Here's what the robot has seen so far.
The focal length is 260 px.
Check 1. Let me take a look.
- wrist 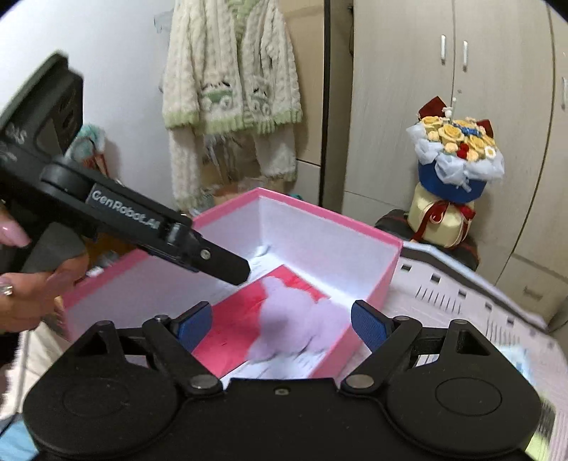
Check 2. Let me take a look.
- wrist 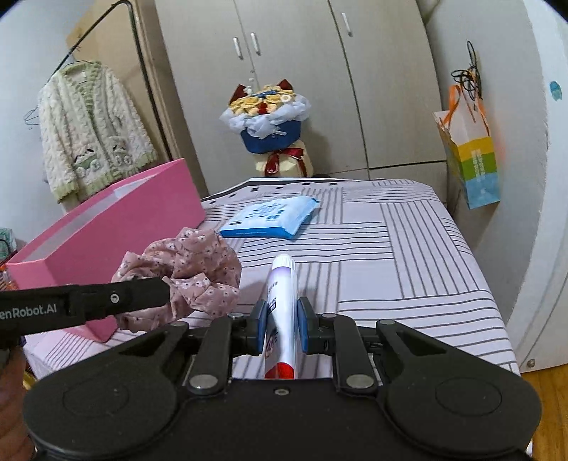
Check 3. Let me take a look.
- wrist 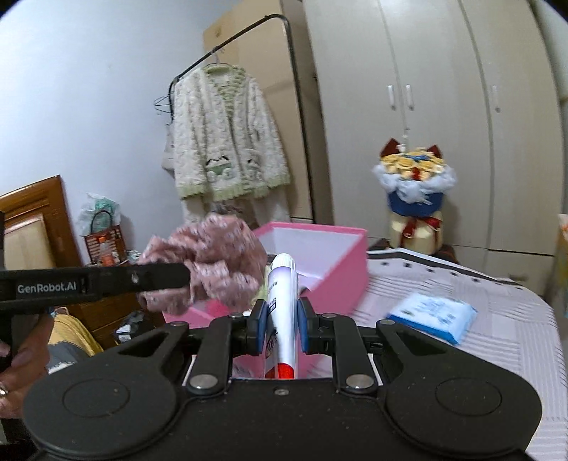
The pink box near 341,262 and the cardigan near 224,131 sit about 958 mm from each other.
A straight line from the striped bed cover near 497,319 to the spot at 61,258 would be 1746 mm long.
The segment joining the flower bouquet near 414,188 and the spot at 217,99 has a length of 896 mm.
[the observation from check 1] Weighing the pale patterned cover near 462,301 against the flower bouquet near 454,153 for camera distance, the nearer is the pale patterned cover.
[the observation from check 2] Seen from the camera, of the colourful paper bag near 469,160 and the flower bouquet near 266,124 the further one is the flower bouquet.
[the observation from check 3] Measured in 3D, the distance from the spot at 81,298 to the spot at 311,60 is 1511 mm.
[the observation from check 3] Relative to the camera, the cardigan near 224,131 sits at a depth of 1071 mm.
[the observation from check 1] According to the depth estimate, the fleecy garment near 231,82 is 800 mm from the camera.
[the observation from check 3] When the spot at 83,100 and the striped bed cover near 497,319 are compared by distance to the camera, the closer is the striped bed cover near 497,319.
